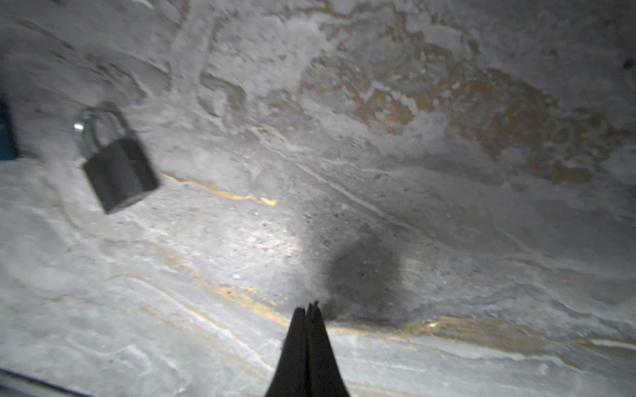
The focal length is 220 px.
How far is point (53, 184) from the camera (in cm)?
13.9
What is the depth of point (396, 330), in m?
0.110
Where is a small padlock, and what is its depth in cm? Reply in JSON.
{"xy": [118, 172], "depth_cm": 11.3}
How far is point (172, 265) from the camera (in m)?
0.130
